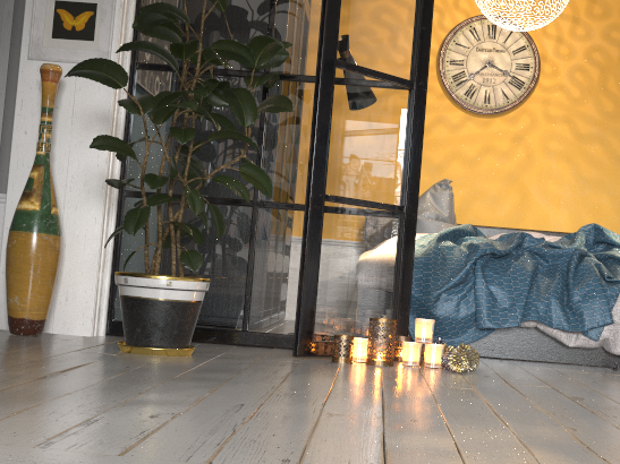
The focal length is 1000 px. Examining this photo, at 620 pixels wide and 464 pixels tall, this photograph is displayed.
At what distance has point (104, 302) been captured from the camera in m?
4.47

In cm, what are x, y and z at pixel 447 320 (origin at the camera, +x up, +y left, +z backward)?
(-43, -66, -479)

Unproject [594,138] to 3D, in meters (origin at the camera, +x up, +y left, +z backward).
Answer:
(0.67, -2.03, -7.04)

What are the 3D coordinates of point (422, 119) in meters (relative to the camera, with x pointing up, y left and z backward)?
(0.50, -0.50, -4.45)

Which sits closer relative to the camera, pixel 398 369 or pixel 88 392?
pixel 88 392

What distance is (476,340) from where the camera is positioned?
15.8ft

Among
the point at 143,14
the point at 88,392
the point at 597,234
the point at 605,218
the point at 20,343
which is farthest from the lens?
the point at 605,218

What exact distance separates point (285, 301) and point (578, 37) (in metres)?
3.72

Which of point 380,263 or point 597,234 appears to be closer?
point 380,263

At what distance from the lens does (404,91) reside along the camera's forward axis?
4.38 metres

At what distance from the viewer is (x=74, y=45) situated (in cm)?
442

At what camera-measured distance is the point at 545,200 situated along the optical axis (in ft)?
23.1

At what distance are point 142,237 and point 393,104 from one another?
1.27m

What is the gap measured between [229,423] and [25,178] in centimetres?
249

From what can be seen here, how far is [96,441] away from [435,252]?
3.22 m

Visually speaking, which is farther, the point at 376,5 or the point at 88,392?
the point at 376,5

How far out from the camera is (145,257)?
3.89 meters

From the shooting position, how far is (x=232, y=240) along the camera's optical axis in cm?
450

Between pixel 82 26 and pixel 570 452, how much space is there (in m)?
3.06

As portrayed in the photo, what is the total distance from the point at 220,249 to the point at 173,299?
0.80m

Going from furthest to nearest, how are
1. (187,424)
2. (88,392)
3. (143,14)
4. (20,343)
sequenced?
(143,14) → (20,343) → (88,392) → (187,424)

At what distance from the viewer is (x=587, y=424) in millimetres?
2668

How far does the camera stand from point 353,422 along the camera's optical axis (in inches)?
94.8
